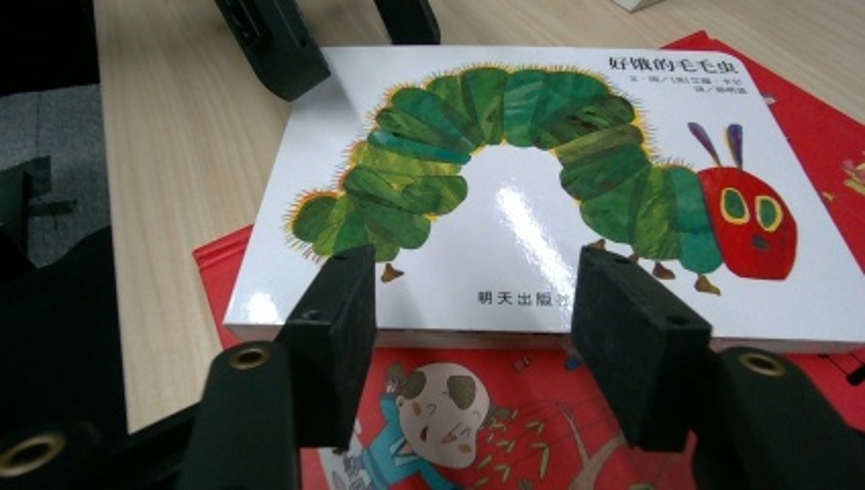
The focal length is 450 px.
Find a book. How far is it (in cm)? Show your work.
Position in the image: (478, 262)
Edge pixels: (265, 194), (818, 200)
Apparent size = √((818 − 265)² + (200 − 194)²) = 553 px
Actual size ≈ 17.9 cm
Distance from the camera = focal length × actual size ÷ apparent size = 450 × 17.9 ÷ 553 = 14.6 cm
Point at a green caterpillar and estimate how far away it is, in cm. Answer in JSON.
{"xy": [553, 109], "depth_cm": 16.5}
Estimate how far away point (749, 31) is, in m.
0.228
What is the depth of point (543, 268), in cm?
13.0
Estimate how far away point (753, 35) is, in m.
0.225
